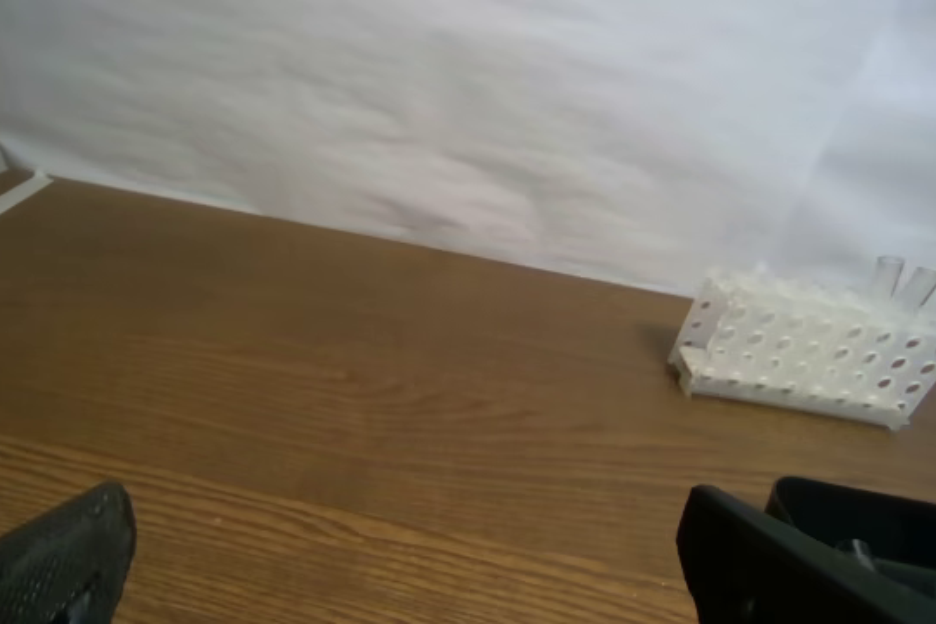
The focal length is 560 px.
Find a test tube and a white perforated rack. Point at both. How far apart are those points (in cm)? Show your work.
Test tube: at (883, 274), depth ≈ 44.6 cm
White perforated rack: at (798, 345), depth ≈ 42.6 cm
Offset across the image ≈ 10.0 cm
Depth offset = 44.6 - 42.6 = 2.0 cm
Total distance = sqrt(offset across the image^2 + depth offset^2) = sqrt(10.0^2 + 2.0^2) = 10.2 cm
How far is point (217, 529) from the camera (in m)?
0.288
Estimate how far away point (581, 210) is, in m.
0.589
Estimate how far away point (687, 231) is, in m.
0.583
